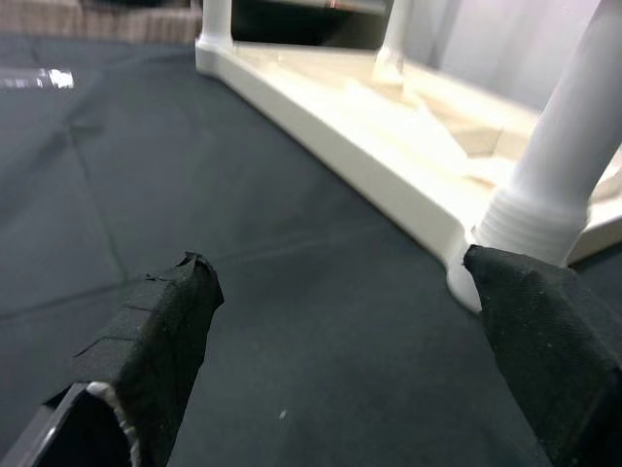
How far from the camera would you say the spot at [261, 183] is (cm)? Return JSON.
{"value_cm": 31.2}
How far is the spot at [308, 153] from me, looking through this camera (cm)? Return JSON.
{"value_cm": 38.1}
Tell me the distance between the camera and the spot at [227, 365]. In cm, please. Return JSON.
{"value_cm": 17.1}
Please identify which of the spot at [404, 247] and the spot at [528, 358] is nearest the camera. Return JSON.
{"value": "spot at [528, 358]"}
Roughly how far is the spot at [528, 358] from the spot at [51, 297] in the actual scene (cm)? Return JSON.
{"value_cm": 19.6}
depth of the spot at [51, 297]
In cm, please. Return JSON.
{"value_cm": 18.4}
